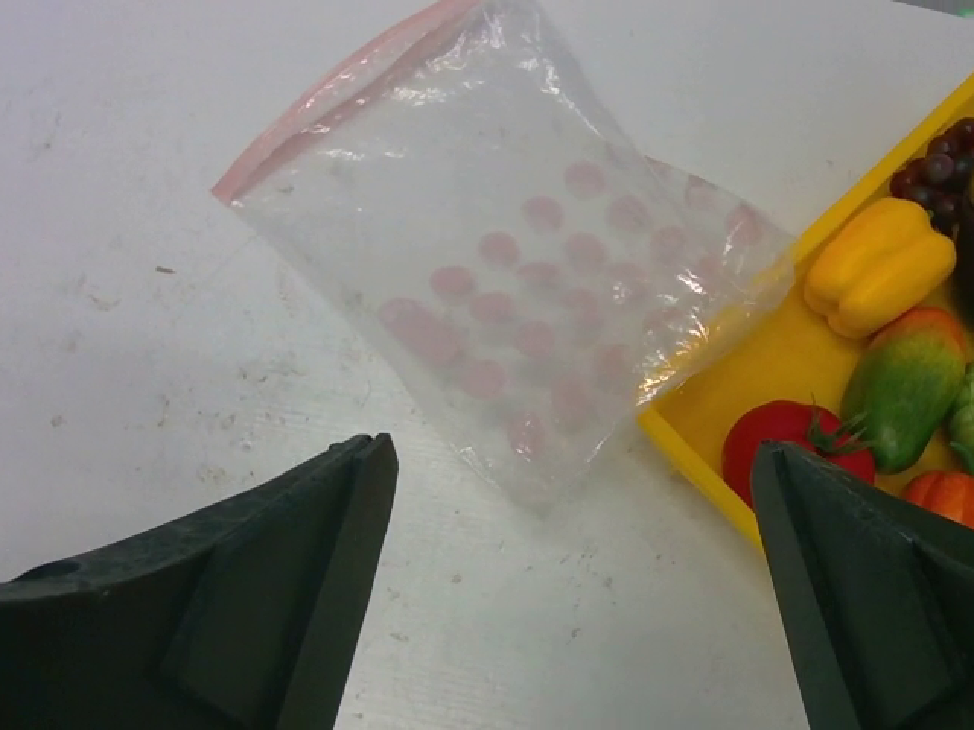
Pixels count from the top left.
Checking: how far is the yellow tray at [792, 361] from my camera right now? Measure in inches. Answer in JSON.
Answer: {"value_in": 17.5}
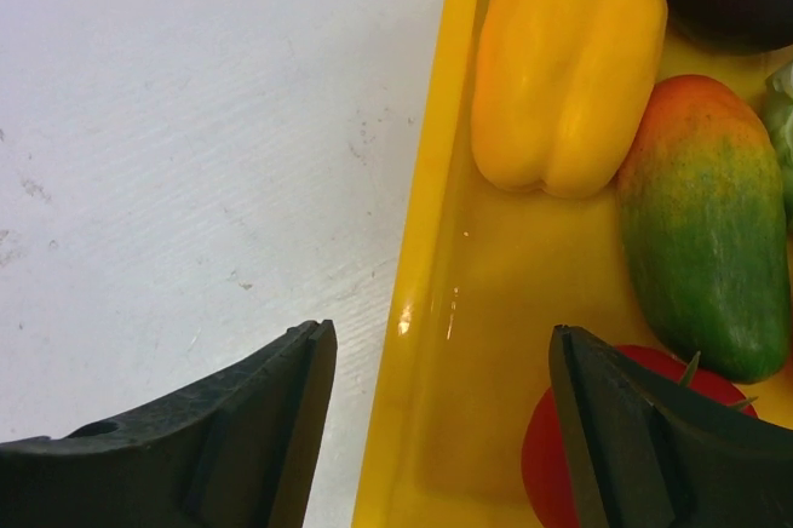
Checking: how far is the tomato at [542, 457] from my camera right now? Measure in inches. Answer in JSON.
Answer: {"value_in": 7.1}
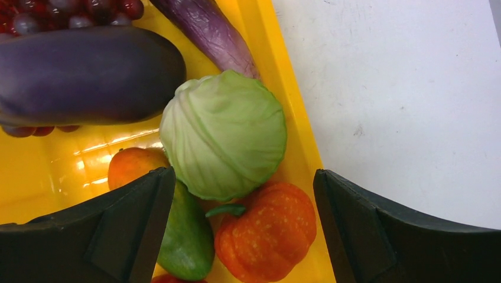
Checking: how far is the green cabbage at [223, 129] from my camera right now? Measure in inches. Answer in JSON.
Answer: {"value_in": 6.6}
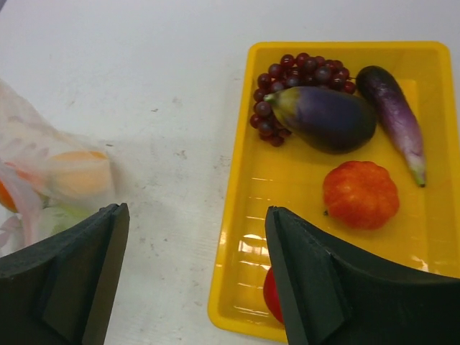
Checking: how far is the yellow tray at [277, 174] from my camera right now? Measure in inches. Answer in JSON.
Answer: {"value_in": 16.7}
